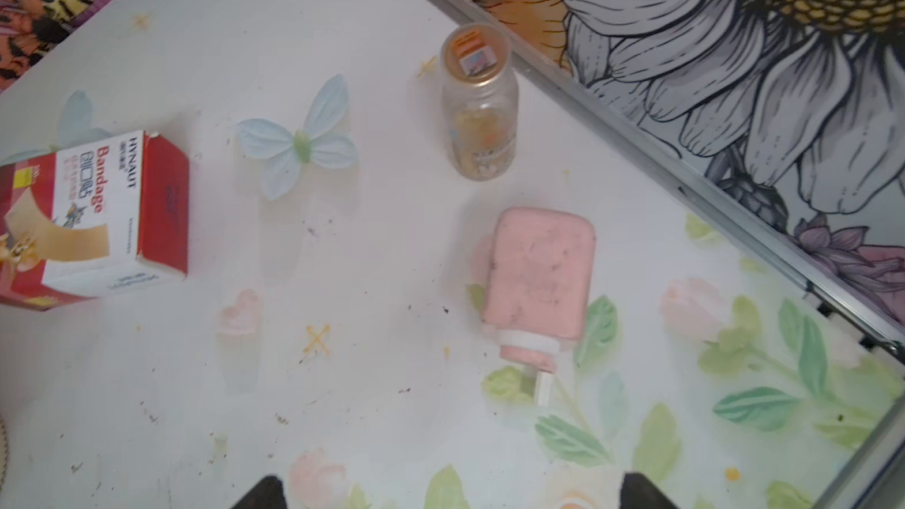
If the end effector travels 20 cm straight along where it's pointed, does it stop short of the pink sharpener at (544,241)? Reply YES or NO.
NO
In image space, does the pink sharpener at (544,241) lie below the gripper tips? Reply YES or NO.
NO.
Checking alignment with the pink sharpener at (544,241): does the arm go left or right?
Going by the photo, right.
